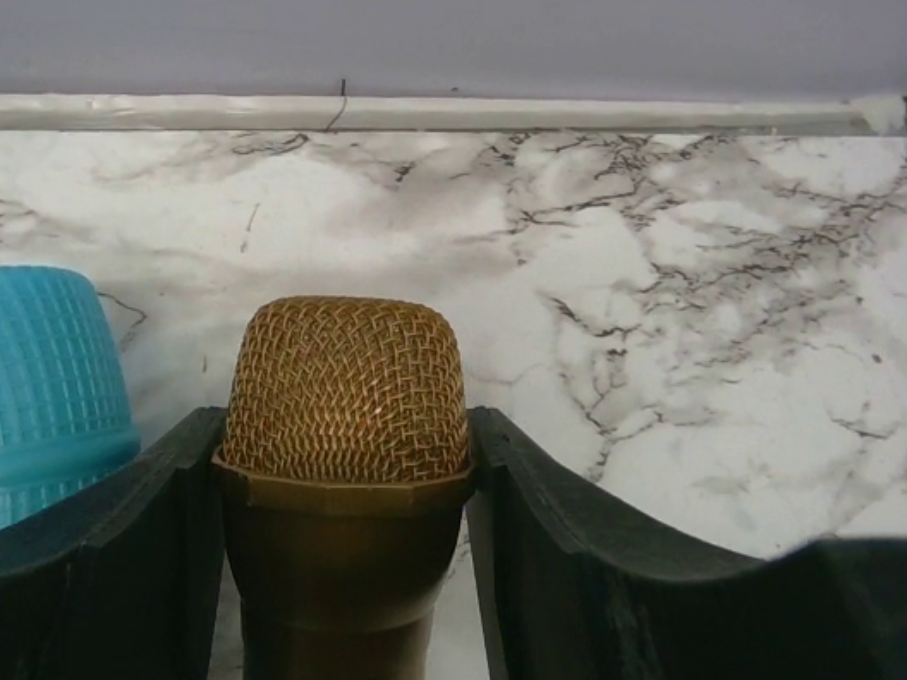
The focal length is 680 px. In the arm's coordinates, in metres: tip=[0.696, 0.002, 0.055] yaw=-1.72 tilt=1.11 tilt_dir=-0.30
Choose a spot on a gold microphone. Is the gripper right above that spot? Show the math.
Gold microphone: at (342, 461)
Where the gripper would land: (351, 424)
Gap right in the picture ≈ -0.012 m
Gap up in the picture ≈ -0.010 m
Picture right, in the arm's axes = (cos(yaw), sin(yaw)) = (cos(-1.72), sin(-1.72)) = (-0.149, -0.989)
Picture up, in the arm's axes = (-sin(yaw), cos(yaw)) = (0.989, -0.149)
Move = gap right × picture right + gap up × picture up = -0.012 × (-0.149, -0.989) + (-0.010) × (0.989, -0.149) = (-0.008, 0.013) m
New position = tip + move = (0.696, 0.002) + (-0.008, 0.013) = (0.688, 0.015) m
Length of the move = √((-0.008)² + 0.013²) = 0.015 m
Lined up (within 0.02 m)? 0.015 < 0.02, so yes
